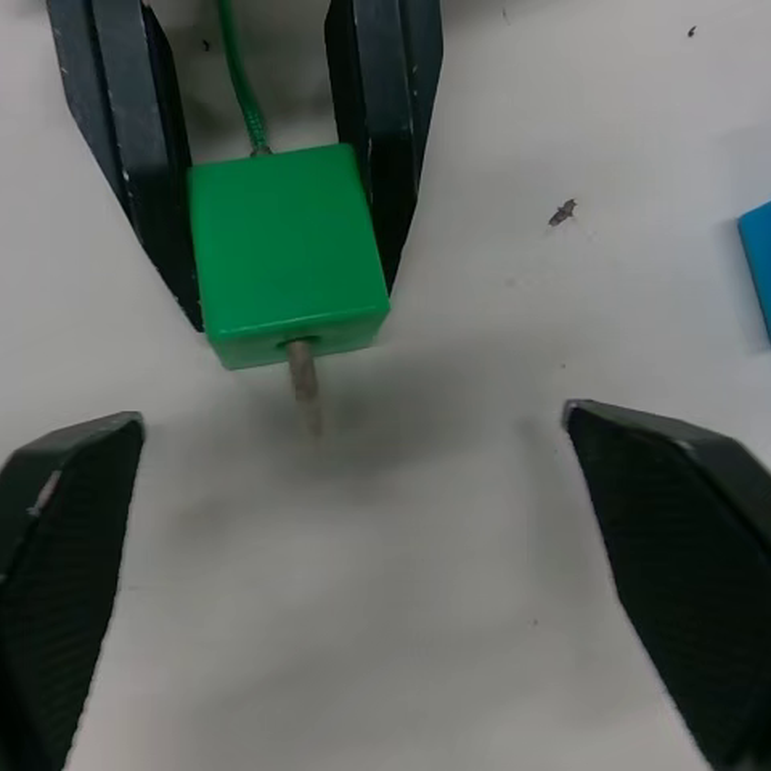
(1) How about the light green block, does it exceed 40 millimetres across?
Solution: no
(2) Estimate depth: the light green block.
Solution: roughly 97 millimetres
